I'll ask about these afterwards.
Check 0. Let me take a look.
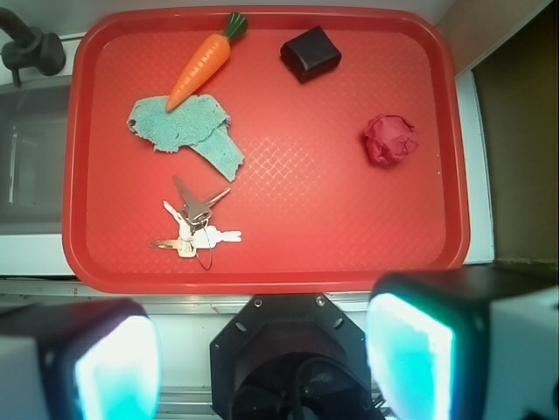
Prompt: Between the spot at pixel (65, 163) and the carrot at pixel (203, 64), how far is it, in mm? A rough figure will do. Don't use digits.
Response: one hundred seventy-three millimetres

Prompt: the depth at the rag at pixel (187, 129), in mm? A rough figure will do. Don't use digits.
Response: two hundred ninety-two millimetres

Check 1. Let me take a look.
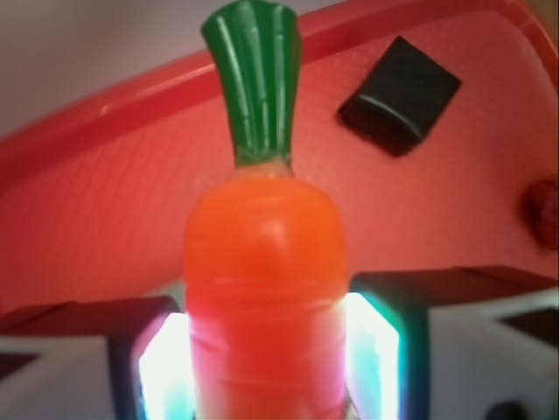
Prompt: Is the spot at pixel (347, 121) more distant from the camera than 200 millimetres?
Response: no

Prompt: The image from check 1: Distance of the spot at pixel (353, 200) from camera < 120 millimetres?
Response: no

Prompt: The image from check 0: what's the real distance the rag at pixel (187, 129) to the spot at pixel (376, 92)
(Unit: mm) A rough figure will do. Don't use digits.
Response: two hundred six millimetres

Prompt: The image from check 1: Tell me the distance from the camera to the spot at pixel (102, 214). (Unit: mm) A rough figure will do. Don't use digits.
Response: one hundred forty-nine millimetres

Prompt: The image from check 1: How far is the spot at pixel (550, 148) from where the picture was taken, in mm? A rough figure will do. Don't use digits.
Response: one hundred seventy millimetres

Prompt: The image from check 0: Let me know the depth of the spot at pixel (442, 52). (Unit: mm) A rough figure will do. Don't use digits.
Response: three hundred four millimetres

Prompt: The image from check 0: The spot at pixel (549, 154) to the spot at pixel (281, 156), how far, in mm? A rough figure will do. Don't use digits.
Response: two hundred fifty-six millimetres

